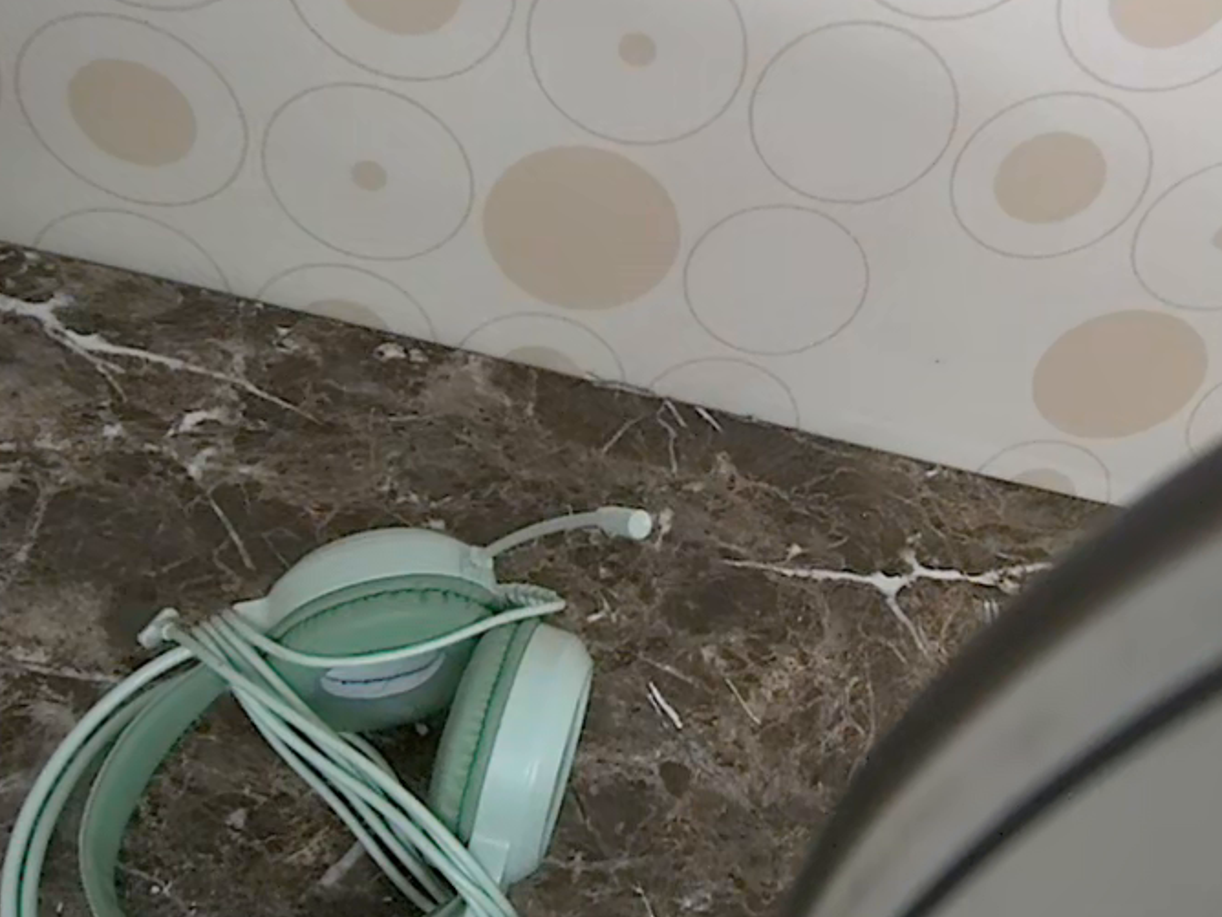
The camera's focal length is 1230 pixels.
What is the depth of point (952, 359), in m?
0.738
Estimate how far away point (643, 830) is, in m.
0.573
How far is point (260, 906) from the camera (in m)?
0.498
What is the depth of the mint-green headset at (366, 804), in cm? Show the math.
Real size ≈ 18.4 cm
Opposite edges: (91, 710), (534, 862)
Size in the image = √((534 − 91)² + (862 − 710)²) = 468 px
Depth = focal length × real size ÷ size in the image = 1230 × 18.4 ÷ 468 = 48.4 cm
